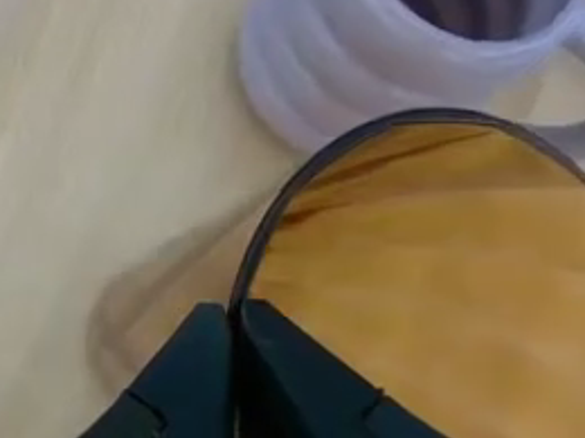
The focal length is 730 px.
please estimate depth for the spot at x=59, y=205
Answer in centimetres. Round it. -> Its depth is about 26 cm.
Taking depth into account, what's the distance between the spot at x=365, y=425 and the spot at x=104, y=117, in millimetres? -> Looks like 229 mm.
